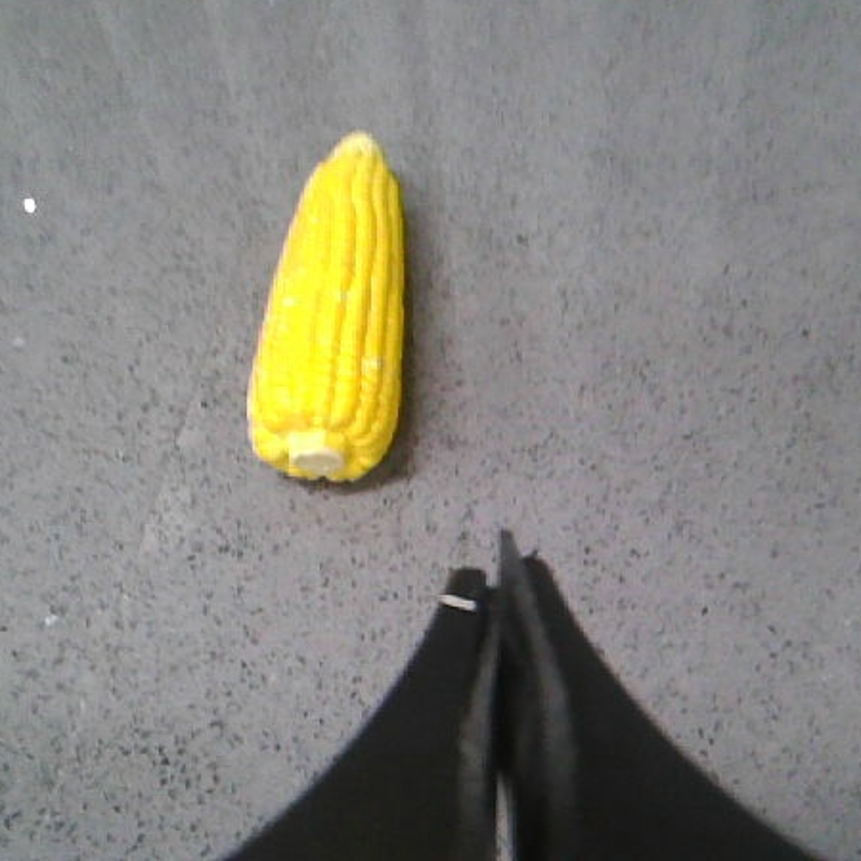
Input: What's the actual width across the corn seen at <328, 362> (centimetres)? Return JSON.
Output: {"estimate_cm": 4.7}
